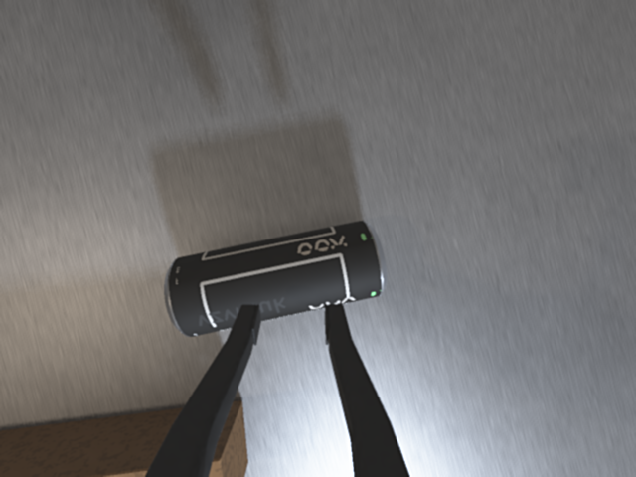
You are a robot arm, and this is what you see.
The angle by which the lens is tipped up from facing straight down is 3°.
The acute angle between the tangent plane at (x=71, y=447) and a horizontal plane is 90°.
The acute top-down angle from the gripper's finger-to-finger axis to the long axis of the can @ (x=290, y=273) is 11°.
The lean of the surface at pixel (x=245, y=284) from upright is 85°.
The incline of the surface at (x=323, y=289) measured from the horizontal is 24°.
